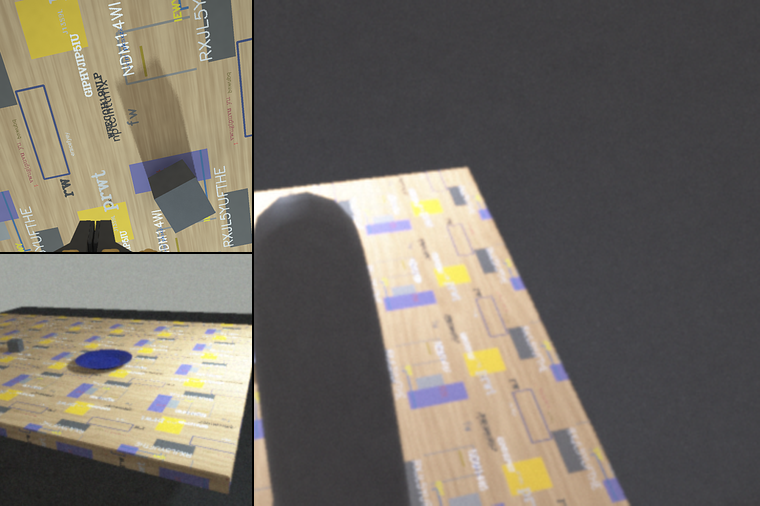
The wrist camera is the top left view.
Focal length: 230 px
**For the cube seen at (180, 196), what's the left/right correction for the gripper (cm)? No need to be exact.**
Looks like 6 centimeters to the right.

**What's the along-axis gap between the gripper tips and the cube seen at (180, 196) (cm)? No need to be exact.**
About 6 centimeters along the axis.

